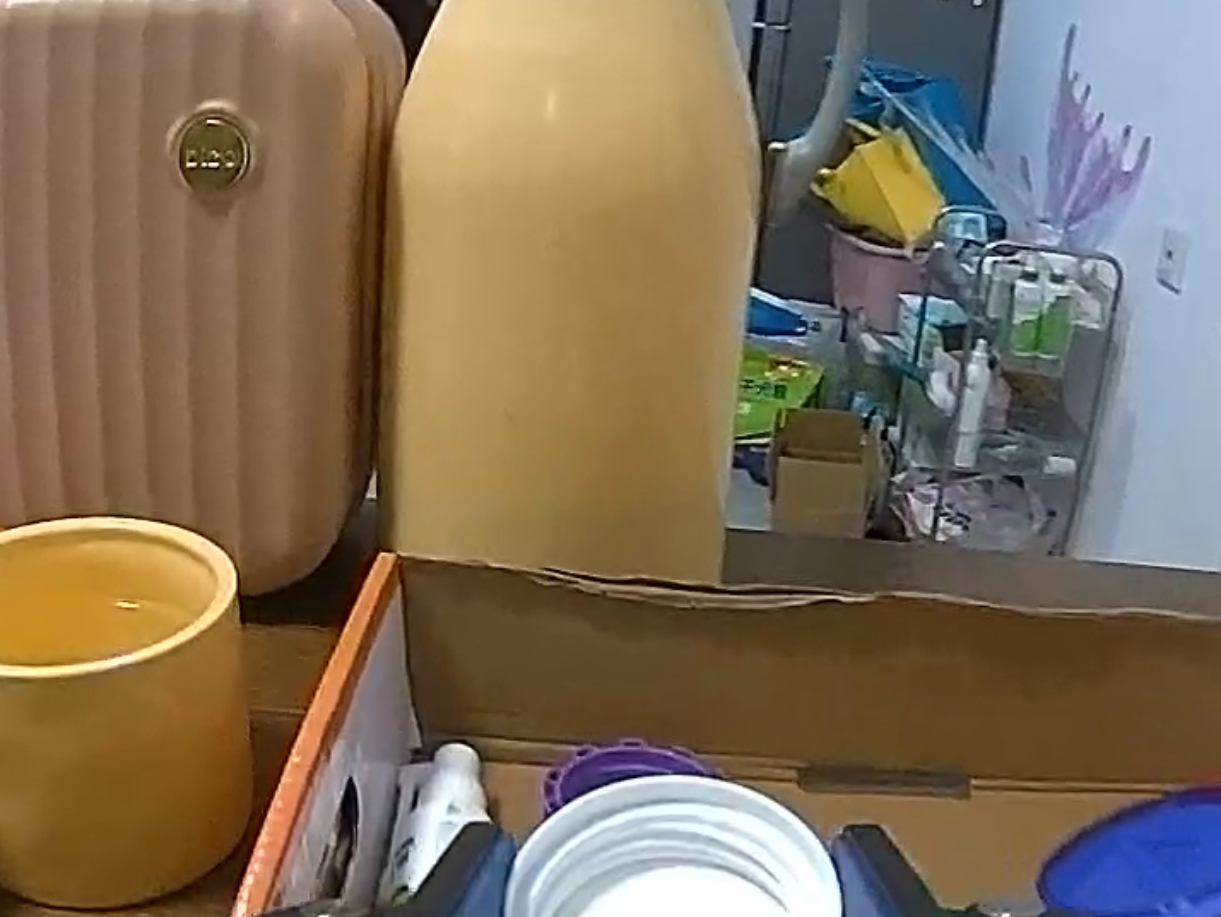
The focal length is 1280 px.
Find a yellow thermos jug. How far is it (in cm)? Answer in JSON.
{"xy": [573, 207], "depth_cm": 41.2}
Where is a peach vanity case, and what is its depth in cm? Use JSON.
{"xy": [0, 276], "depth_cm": 40.0}
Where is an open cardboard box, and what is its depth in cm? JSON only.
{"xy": [855, 644], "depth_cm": 38.8}
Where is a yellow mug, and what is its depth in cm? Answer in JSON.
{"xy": [69, 712], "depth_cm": 28.5}
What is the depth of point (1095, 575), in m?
0.588
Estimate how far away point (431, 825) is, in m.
0.317
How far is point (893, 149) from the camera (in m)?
2.531
